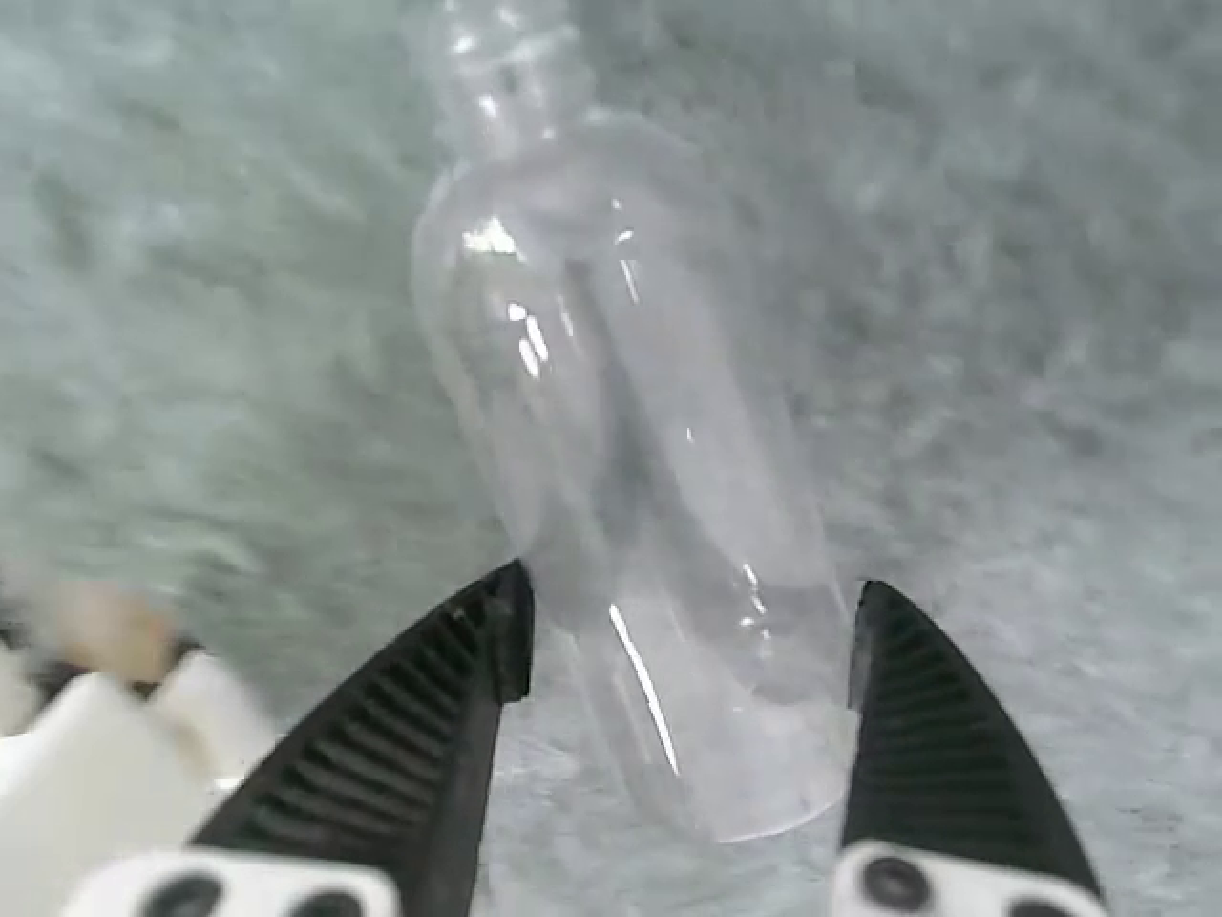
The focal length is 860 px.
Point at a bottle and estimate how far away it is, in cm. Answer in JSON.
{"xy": [583, 268], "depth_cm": 12.5}
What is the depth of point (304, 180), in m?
0.128
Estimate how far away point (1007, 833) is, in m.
0.081
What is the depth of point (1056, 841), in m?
0.079
